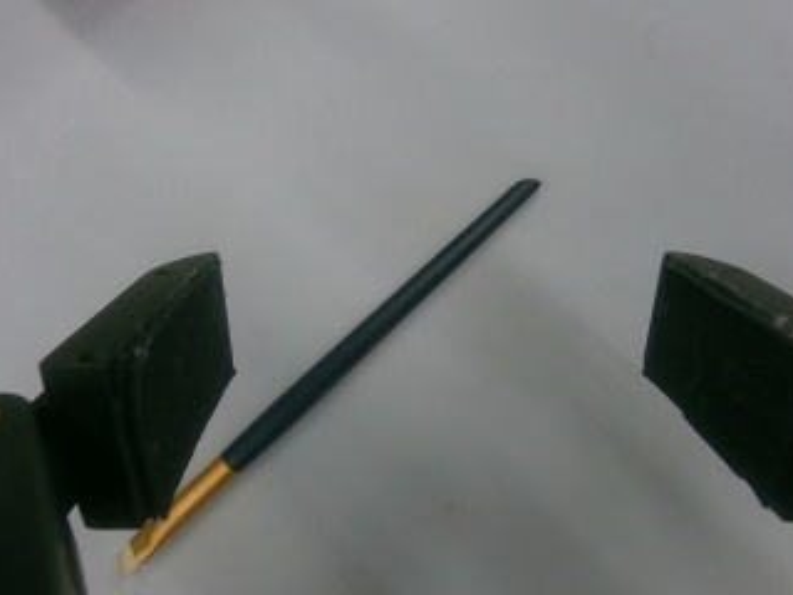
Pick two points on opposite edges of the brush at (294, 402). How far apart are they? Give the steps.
Actual span ≈ 15.5 cm
Endpoints: (119, 563), (536, 181)
Span in pixels = √((536 - 119)² + (563 - 181)²) = 566 px
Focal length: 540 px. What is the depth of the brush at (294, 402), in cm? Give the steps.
Distance = focal length × actual span / span in pixels = 540 × 15.5 / 566 = 14.8 cm
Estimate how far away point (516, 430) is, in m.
0.139
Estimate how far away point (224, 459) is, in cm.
14.5
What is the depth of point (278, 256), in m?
0.153
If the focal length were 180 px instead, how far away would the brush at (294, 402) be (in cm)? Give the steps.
Distance = focal length × actual span / span in pixels = 180 × 15.5 / 566 = 4.9 cm
